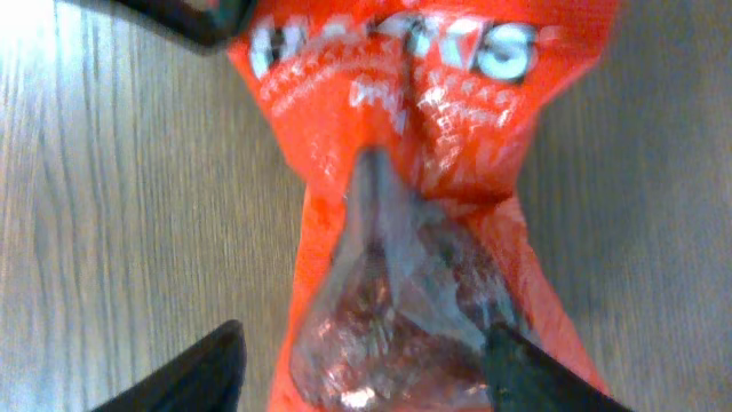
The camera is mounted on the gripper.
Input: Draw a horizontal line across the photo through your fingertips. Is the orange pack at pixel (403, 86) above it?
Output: Yes
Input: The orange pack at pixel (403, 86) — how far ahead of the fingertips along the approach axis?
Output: Roughly 0.035 meters
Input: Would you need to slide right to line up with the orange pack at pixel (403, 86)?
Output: Yes
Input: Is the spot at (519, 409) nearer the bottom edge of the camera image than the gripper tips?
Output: Yes
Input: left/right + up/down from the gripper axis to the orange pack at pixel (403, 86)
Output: 0.011 meters right, 0.058 meters up
